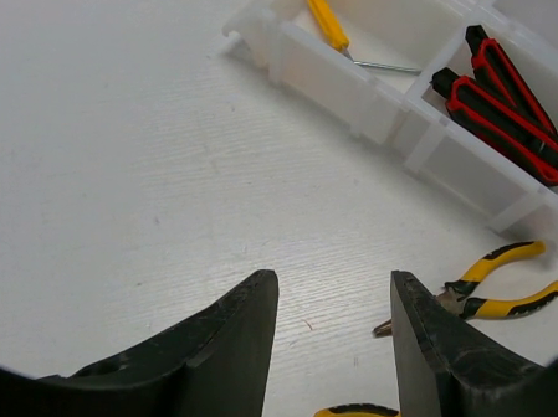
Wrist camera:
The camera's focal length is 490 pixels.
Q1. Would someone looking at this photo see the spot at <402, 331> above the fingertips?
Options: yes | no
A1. no

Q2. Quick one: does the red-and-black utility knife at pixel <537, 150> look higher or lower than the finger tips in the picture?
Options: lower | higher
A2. higher

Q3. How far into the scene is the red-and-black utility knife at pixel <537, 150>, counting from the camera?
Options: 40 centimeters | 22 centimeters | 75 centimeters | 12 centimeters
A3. 40 centimeters

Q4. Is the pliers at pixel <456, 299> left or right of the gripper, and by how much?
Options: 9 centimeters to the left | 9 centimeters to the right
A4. 9 centimeters to the right

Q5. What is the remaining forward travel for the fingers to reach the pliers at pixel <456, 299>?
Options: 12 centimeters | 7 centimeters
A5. 12 centimeters

